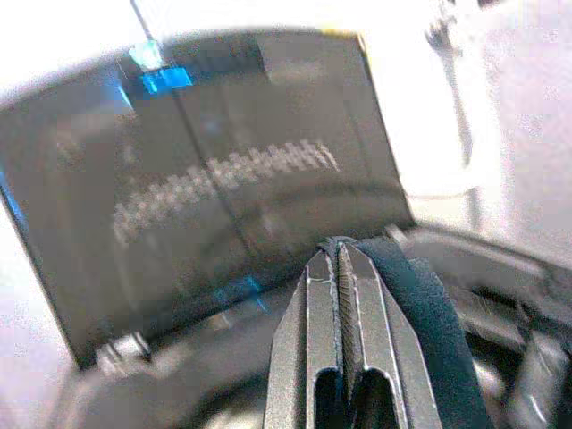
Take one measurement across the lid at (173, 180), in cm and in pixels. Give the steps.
Real span ≈ 42.9 cm
Endpoints: (27, 244), (374, 93)
Span in pixels = √((374 − 27)² + (244 − 93)²) = 378 px
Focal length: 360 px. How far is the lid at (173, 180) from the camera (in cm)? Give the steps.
Distance from the camera = focal length × real span / span in pixels = 360 × 42.9 / 378 = 40.9 cm
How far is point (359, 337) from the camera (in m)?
0.07
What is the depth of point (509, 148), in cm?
73.9
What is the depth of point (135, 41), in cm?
48.8
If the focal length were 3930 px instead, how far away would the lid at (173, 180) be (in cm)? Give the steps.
Distance from the camera = focal length × real span / span in pixels = 3930 × 42.9 / 378 = 446.0 cm
